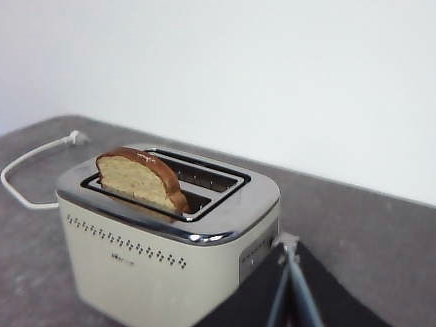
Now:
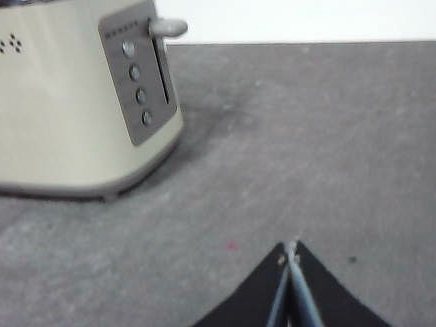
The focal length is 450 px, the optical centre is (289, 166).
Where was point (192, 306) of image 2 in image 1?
out of view
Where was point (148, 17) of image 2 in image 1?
[272, 234]
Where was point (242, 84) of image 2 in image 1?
[329, 242]
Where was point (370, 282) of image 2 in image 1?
out of view
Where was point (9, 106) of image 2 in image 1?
[164, 293]
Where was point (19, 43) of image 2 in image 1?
[185, 263]
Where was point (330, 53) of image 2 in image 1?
[411, 220]
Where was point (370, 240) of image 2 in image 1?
out of view
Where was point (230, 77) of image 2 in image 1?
[320, 229]
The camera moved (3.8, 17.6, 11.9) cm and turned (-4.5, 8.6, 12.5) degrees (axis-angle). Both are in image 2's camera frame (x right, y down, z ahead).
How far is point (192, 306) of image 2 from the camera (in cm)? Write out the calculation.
In image 1: out of view, so can't triangulate
Depth ≈ 28.8 cm
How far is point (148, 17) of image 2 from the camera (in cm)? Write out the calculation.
In image 1: (272, 234)
Lens distortion: small
Corrected for the turn = (272, 234) rotated by (4.5, -8.6, -12.5) degrees = (216, 209)
Shift in y = 209 − 17 = 192 px
Pixels from centre = 209 − 166 = 43 px
Depth = (focal length × move down − pixels from centre × move ahead) / shift = (450 × 17.6 − 43 × 11.9) / 192 = (7920 − 511.7) / 192 = 7408.3 / 192 = 38.6 cm
